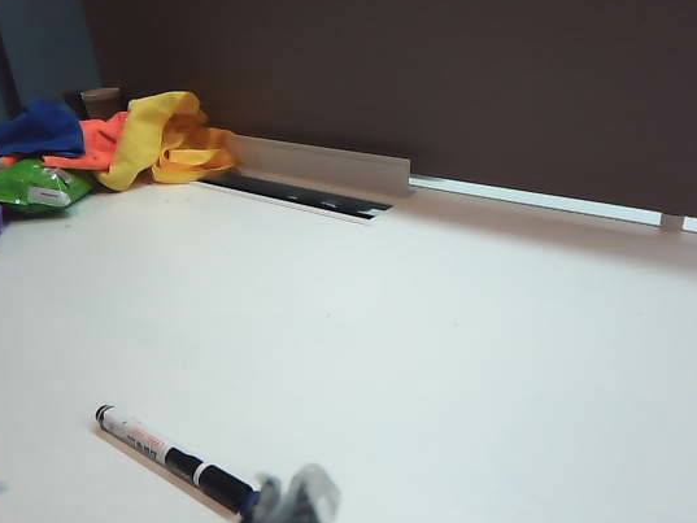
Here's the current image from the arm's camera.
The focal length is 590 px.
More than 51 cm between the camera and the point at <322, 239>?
Yes
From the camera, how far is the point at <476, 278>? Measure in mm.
The camera is 601 mm from the point at <476, 278>.
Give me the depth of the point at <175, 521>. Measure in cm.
It's about 35 cm away.
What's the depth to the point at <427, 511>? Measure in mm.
That's 348 mm.
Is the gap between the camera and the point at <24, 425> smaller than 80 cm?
Yes
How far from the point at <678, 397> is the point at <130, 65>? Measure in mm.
About 1070 mm apart.
